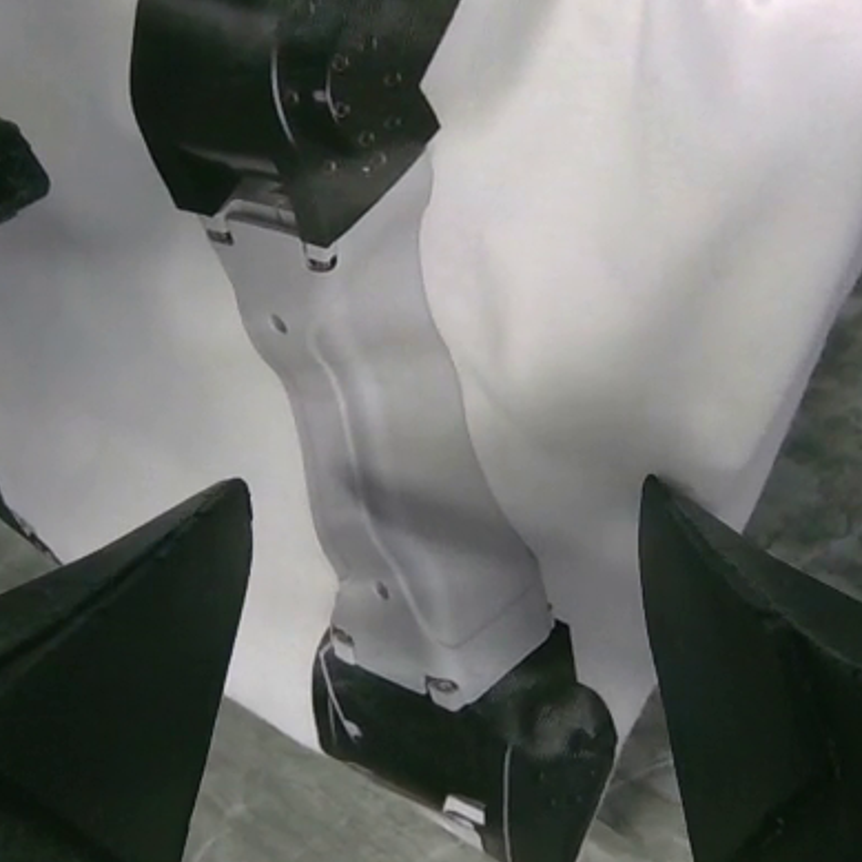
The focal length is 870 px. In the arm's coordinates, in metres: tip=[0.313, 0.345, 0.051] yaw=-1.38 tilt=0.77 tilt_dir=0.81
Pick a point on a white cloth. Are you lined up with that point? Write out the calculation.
White cloth: at (699, 72)
Going straight down, the gripper lands at: (459, 490)
Error right in the picture: about 0.041 m
Error up in the picture: about 0.068 m
Picture right, in the arm's axes = (cos(yaw), sin(yaw)) = (cos(-1.38), sin(-1.38)) = (0.190, -0.982)
Picture up, in the arm's axes = (-sin(yaw), cos(yaw)) = (0.982, 0.190)
Move = error right * picture right + error up * picture up = 0.041 * (0.190, -0.982) + 0.068 * (0.982, 0.190) = (0.075, -0.027) m
Target = tip + move = (0.313, 0.345) + (0.075, -0.027) = (0.388, 0.318) m
Distance to move = sqrt(0.075^2 + (-0.027)^2) = 0.080 m
Lined up (within 0.02 m)? 0.080 >= 0.02, so no
